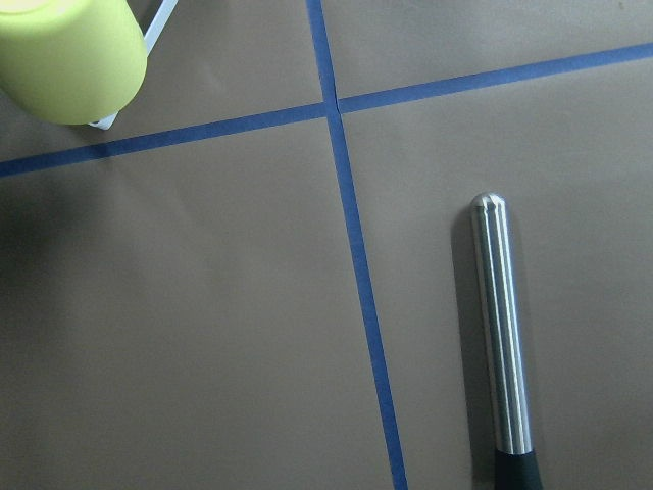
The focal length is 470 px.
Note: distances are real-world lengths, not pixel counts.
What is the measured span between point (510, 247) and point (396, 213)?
0.079 meters

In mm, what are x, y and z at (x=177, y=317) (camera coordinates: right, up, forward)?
(-105, -49, 331)

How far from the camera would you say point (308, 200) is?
328 millimetres

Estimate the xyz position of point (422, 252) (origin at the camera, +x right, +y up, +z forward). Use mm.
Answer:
(67, -3, 330)

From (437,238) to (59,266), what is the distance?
262 mm

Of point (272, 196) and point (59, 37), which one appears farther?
point (272, 196)

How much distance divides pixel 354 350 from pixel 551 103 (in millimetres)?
218

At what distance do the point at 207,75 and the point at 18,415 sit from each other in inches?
10.76

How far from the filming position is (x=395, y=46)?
322 millimetres

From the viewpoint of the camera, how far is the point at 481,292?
12.74 inches

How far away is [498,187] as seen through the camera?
0.328 m

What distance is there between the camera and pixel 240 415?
0.336m

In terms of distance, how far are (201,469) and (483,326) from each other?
223mm

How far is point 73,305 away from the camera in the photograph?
1.082ft

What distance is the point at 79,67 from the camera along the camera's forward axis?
19.9 cm

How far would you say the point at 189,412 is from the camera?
13.20 inches

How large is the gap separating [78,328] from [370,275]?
208mm

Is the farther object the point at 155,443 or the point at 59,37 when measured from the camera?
the point at 155,443

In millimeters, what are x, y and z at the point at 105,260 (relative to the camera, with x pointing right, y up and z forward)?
(-153, -9, 328)

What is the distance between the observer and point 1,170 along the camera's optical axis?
32.3 cm
